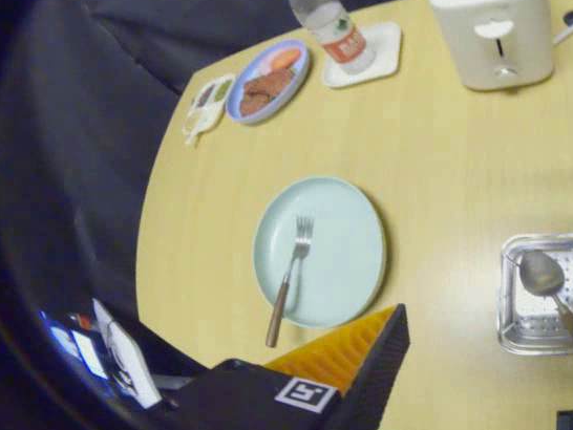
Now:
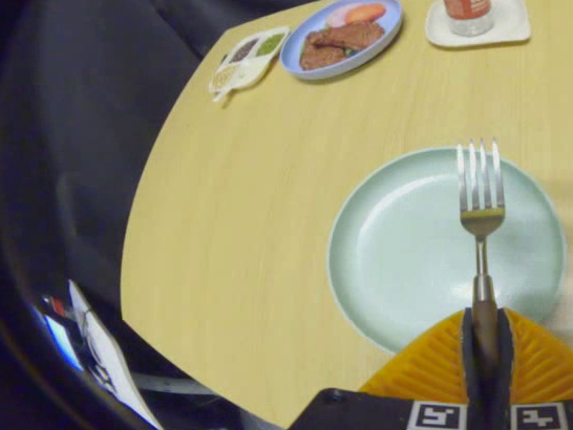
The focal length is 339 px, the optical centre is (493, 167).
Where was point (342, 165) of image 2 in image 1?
[267, 190]
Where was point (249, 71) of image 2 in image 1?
[209, 116]
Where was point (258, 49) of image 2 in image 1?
[215, 95]
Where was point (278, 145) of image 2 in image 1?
[231, 177]
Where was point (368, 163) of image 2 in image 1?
[281, 188]
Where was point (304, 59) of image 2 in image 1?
[243, 106]
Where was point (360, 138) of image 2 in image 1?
[277, 170]
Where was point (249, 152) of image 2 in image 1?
[214, 183]
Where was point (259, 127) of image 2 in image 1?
[219, 163]
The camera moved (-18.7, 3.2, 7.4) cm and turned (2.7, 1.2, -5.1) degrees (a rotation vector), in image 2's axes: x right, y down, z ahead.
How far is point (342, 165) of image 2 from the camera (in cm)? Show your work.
In image 1: (267, 190)
Lens distortion: too large to triangulate
Estimated depth ~ 33.8 cm
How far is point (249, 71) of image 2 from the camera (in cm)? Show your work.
In image 1: (209, 116)
Lens distortion: too large to triangulate
Estimated depth ~ 42.4 cm
